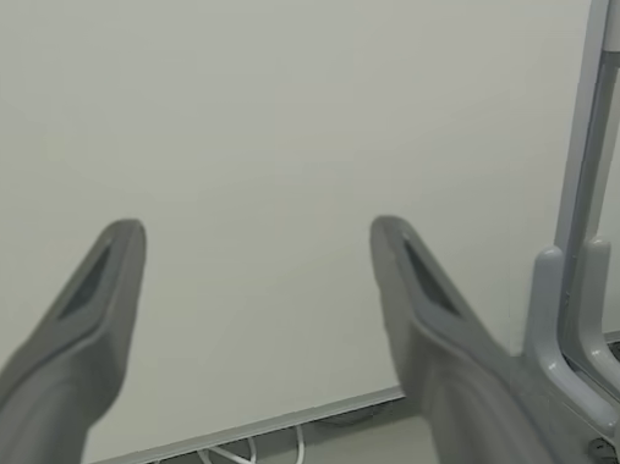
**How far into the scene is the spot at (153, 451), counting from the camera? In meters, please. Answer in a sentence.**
The range from the camera to the spot at (153, 451) is 0.708 m.

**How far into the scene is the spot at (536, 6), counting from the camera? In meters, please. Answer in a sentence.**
The range from the camera to the spot at (536, 6) is 0.649 m.

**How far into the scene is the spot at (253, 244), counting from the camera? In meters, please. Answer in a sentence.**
The range from the camera to the spot at (253, 244) is 0.644 m.

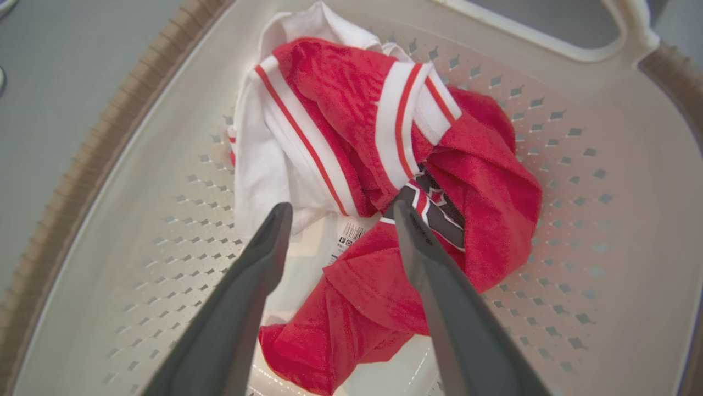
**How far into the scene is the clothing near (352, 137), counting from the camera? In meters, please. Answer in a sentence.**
The range from the camera to the clothing near (352, 137) is 0.154 m.

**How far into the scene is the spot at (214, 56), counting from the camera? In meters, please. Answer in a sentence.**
The range from the camera to the spot at (214, 56) is 0.131 m.

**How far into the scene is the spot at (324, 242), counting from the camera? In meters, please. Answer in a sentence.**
The range from the camera to the spot at (324, 242) is 0.229 m.

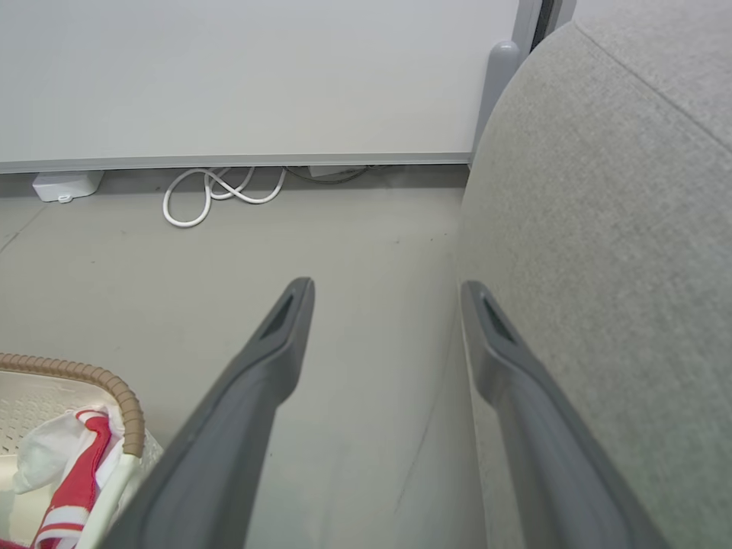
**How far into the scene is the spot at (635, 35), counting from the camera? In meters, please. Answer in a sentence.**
The range from the camera to the spot at (635, 35) is 0.171 m.

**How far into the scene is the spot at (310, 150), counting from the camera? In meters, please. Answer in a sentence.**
The range from the camera to the spot at (310, 150) is 0.594 m.

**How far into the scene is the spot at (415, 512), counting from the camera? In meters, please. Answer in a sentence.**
The range from the camera to the spot at (415, 512) is 0.333 m.

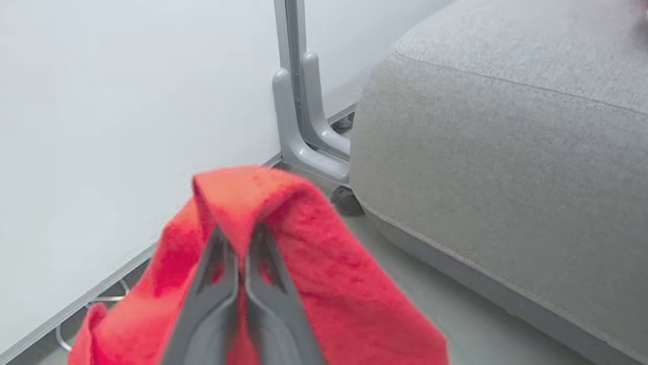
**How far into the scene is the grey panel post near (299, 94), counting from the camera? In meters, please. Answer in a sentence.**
The range from the camera to the grey panel post near (299, 94) is 0.774 m.

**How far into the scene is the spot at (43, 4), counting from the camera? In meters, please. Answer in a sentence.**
The range from the camera to the spot at (43, 4) is 0.372 m.

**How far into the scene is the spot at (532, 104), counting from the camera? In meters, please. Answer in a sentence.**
The range from the camera to the spot at (532, 104) is 0.392 m.

